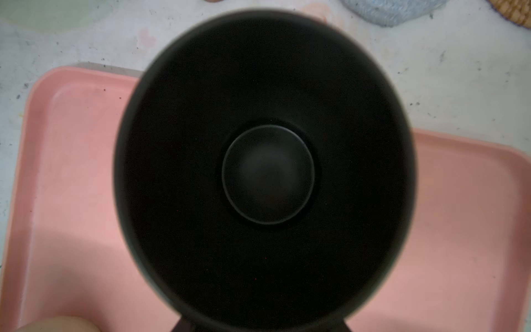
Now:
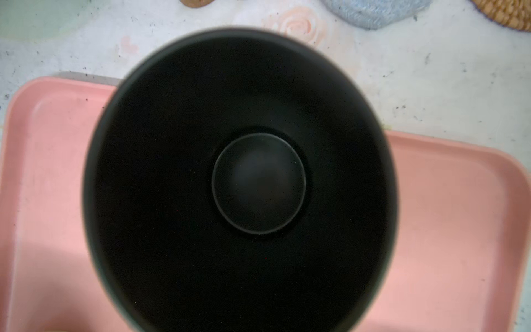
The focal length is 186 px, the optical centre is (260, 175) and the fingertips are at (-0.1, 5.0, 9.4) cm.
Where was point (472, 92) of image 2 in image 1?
[486, 90]
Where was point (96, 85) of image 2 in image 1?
[115, 75]
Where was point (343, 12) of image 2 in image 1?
[360, 9]
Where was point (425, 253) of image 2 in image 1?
[436, 249]
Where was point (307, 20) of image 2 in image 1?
[324, 16]
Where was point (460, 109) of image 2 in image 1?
[474, 107]
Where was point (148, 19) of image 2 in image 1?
[166, 12]
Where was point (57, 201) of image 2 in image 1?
[74, 188]
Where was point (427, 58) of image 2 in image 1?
[442, 55]
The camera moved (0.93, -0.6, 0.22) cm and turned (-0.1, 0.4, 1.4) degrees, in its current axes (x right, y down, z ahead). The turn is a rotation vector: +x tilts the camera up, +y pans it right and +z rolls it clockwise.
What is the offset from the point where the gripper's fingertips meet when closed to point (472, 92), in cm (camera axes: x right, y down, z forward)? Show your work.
In image 1: (486, 90)
Lens distortion: small
Corrected for the turn = (486, 90) rotated by (0.1, -0.4, -1.4) degrees = (481, 85)
Disparity in x = 481 - 472 = 9 px, too small to triangulate
Estimated depth ≈ 13.5 cm
Right of the camera ≈ 15.4 cm
Down from the camera ≈ -5.7 cm
Offset = (right, down, depth) - fingertips = (15.4, -5.7, 13.5) - (-0.1, 5.0, 9.4) = (15.5, -10.7, 4.1) cm
Between the fingers? no
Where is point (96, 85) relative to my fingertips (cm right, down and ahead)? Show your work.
In image 1: (115, 75)
Lens distortion: small
Corrected for the turn = (115, 75) rotated by (0.1, -0.4, -1.4) degrees = (110, 78)
Disparity in x = 110 - 96 = 14 px
Pixels from centre = 110 - 260 = -150 px
Depth = (focal length × move right - pixels from centre × move ahead) / disparity = (186 × 0.93 - (-150) × 0.22) / 14 = (172.98 - (-33)) / 14 = 205.98 / 14 = 14.7 cm
Right of the camera ≈ -12.9 cm
Down from the camera ≈ -6.7 cm
Offset = (right, down, depth) - fingertips = (-12.9, -6.7, 14.7) - (-0.1, 5.0, 9.4) = (-12.8, -11.7, 5.3) cm
Between the fingers? no
